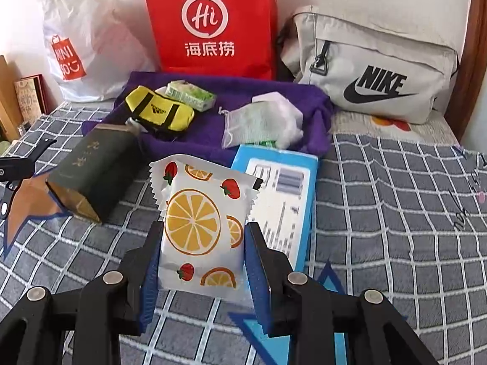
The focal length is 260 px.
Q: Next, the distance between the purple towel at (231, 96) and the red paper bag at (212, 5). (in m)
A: The red paper bag at (212, 5) lies at a distance from the purple towel at (231, 96) of about 0.172 metres.
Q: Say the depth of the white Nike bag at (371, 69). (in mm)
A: In camera coordinates, the white Nike bag at (371, 69) has a depth of 350 millimetres.
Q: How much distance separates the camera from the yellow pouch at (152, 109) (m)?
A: The yellow pouch at (152, 109) appears at a camera distance of 0.396 metres.
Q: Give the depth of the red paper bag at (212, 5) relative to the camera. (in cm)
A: Measured from the camera, the red paper bag at (212, 5) is 38.6 centimetres away.
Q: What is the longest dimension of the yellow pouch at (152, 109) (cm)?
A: The overall length of the yellow pouch at (152, 109) works out to 10.5 centimetres.
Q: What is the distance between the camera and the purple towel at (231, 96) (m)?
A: The distance between the lens and the purple towel at (231, 96) is 0.465 metres.
